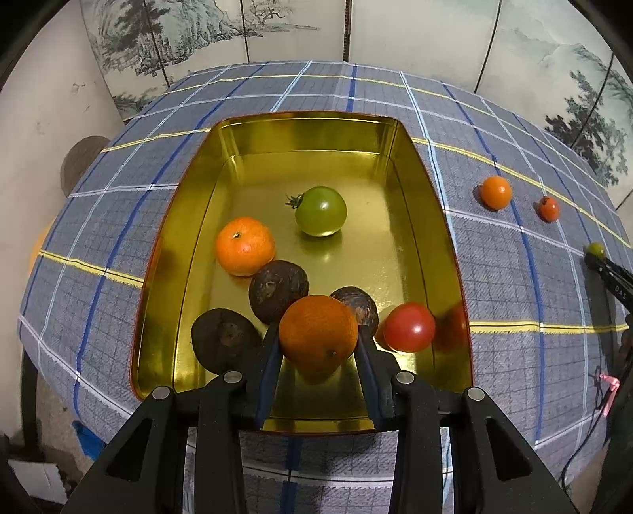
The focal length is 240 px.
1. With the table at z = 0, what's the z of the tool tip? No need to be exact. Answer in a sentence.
To bring its tips level with the table, the hand must descend 22 mm.
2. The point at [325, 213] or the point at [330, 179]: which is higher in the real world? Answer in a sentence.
Of the point at [325, 213] and the point at [330, 179], the point at [325, 213] is higher.
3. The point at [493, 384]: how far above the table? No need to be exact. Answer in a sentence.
The point at [493, 384] is 0 mm above the table.
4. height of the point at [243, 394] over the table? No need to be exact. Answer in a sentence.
Measured up from the table, the point at [243, 394] is at 73 mm.
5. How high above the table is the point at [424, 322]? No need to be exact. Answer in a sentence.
The point at [424, 322] is 28 mm above the table.
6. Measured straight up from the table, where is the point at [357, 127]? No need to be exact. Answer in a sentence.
The point at [357, 127] is 34 mm above the table.
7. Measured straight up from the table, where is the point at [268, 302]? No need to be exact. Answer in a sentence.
Relative to the table, the height of the point at [268, 302] is 23 mm.
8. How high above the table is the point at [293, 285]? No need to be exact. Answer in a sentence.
The point at [293, 285] is 28 mm above the table.
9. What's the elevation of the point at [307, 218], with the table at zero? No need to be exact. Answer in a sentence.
The point at [307, 218] is 25 mm above the table.
